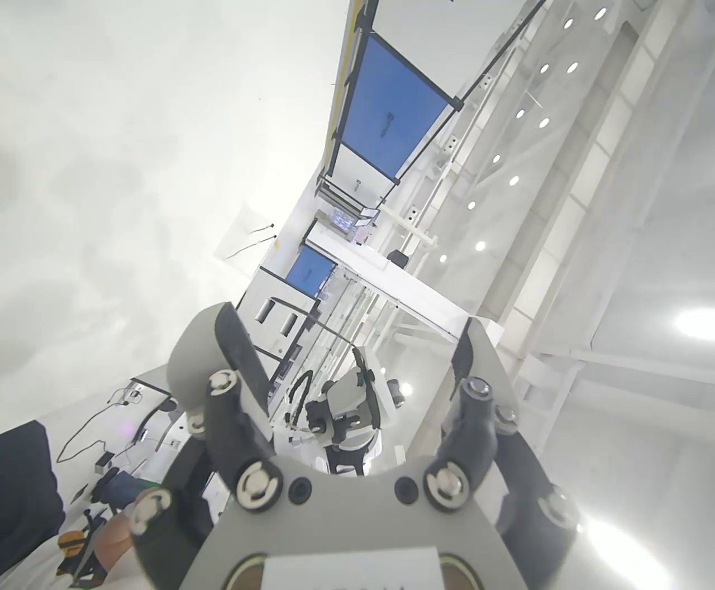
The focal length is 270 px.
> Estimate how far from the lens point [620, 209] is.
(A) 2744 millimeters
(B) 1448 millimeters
A
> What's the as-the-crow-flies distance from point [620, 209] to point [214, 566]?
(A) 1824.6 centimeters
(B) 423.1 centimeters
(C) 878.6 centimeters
B
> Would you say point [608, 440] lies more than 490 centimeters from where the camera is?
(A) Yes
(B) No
B
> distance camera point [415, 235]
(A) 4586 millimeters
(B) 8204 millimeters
A
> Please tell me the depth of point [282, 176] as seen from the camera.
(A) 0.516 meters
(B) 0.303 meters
A
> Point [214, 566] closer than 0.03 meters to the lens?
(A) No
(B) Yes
A
